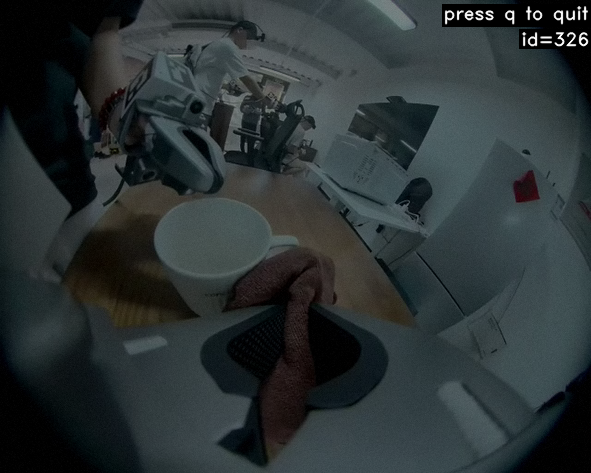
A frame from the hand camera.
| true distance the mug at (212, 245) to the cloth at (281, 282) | 84 mm |
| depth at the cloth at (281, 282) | 100 mm |
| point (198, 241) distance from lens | 118 mm |
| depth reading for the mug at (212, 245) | 130 mm |
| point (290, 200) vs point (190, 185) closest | Point (190, 185) |
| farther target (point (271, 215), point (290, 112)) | Point (290, 112) |
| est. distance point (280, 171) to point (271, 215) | 1217 mm |
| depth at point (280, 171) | 1357 mm |
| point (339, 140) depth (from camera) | 669 mm |
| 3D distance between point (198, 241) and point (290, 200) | 309 mm |
